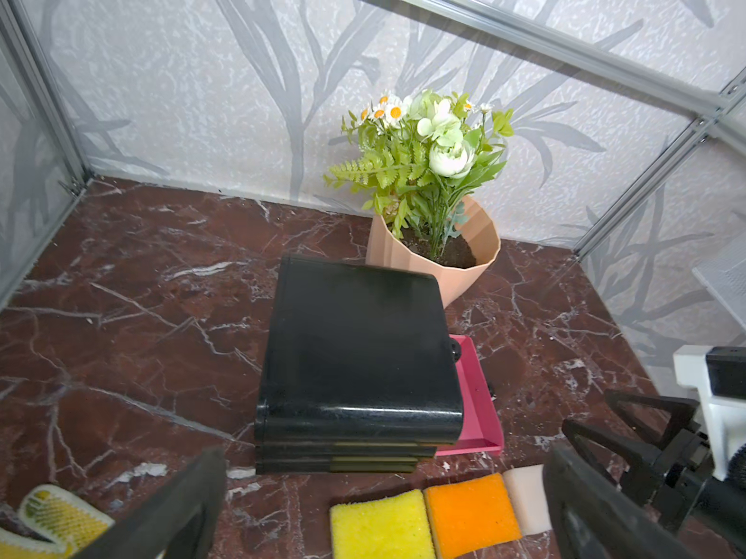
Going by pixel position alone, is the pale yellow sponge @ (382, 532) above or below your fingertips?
below

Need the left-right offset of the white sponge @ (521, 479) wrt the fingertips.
19.5 centimetres right

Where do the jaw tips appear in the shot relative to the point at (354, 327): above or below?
below

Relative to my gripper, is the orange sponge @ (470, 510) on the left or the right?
right

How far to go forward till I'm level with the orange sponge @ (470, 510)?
17.8 centimetres

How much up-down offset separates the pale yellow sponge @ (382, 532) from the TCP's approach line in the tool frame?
31.9 centimetres down

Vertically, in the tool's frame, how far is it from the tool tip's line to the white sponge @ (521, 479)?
34.1 centimetres down

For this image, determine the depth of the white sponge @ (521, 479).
44.5 centimetres

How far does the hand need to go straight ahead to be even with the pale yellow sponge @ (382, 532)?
14.5 centimetres

